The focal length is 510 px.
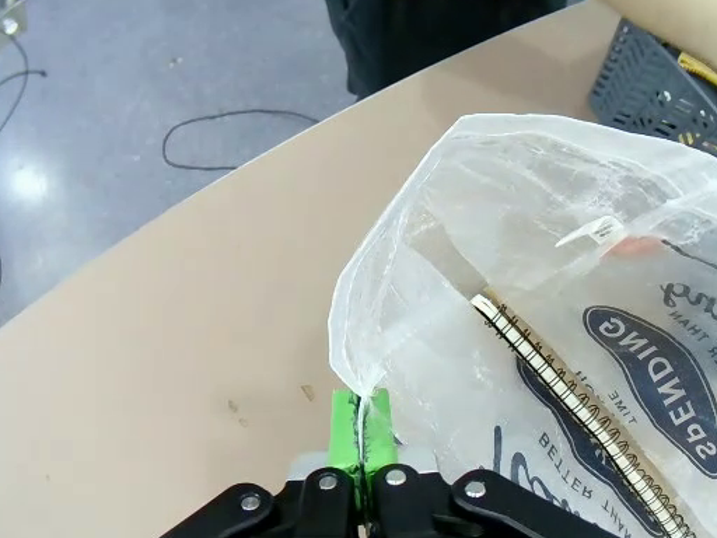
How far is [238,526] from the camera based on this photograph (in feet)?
0.29

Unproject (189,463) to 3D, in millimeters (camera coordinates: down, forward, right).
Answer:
(148, 357, -132)

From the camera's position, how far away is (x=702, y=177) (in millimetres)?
182

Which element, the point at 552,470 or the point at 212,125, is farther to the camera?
the point at 212,125

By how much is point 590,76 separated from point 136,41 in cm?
168.9

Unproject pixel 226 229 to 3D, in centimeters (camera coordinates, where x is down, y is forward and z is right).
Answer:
(-3.3, 40.5, -10.8)

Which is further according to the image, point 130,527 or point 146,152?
point 146,152

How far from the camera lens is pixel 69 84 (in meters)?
1.58

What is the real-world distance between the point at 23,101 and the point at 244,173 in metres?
1.77

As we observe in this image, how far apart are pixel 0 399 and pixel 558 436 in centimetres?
45.8

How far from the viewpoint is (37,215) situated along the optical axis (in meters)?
1.45

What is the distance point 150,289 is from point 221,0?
1607 millimetres

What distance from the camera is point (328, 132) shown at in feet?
1.39

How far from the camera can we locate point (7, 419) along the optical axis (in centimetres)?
37.2

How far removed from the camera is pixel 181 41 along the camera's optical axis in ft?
5.18

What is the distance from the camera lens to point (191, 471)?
355 millimetres

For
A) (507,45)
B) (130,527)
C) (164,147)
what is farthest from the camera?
(164,147)

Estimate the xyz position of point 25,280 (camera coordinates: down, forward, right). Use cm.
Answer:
(2.8, 139.8, -107.7)

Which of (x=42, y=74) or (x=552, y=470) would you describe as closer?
(x=552, y=470)

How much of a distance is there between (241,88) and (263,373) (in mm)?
1336

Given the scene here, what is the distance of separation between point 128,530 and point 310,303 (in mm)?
241

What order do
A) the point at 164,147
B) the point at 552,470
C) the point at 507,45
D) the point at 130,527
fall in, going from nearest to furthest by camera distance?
the point at 552,470, the point at 130,527, the point at 507,45, the point at 164,147

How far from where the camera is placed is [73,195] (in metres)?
1.46
